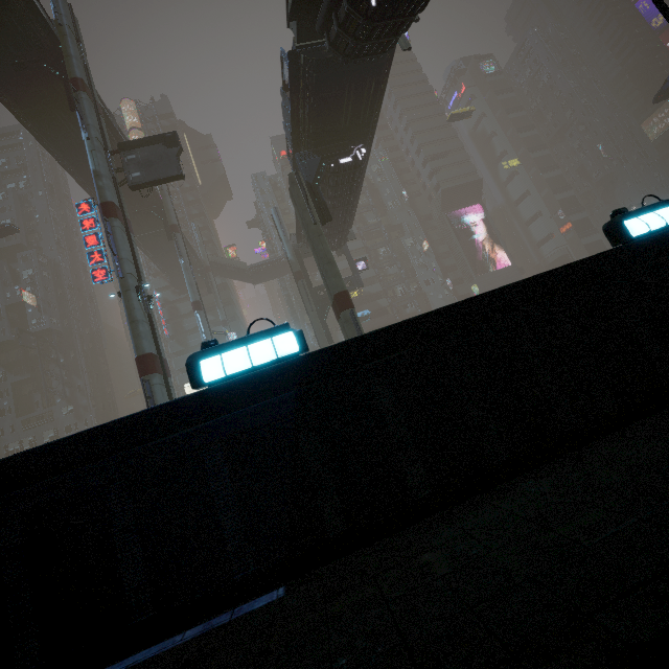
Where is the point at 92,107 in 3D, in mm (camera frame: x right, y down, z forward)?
(-14819, -13923, 20484)

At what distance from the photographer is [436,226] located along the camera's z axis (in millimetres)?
69500

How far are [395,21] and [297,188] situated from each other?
893 centimetres

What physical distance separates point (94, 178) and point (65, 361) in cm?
5128

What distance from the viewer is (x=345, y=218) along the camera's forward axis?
2841 cm

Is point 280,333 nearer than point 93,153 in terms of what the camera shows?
Yes

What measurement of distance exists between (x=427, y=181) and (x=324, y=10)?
60.8m

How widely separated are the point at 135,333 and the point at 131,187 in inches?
391

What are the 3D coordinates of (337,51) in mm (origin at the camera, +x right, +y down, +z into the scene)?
(113, -12217, 14453)

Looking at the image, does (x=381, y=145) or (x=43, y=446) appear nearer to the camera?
(x=43, y=446)

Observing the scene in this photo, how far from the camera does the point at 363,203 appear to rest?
67.3 m

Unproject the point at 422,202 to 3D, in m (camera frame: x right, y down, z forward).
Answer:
(18.58, -27.82, 70.38)

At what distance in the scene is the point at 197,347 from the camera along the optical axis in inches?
2266

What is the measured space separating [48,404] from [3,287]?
21.8 meters

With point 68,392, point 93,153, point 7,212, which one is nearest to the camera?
point 93,153

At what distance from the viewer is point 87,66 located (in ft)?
71.6

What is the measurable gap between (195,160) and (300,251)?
46.8m

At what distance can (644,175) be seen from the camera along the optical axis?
7894 cm

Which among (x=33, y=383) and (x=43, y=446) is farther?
(x=33, y=383)

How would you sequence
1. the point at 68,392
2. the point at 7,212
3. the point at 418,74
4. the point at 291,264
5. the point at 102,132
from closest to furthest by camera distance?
1. the point at 102,132
2. the point at 291,264
3. the point at 68,392
4. the point at 7,212
5. the point at 418,74

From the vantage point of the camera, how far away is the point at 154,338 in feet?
57.8

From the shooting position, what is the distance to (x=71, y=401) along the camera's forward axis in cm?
5494

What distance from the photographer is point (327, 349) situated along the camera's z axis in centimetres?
380
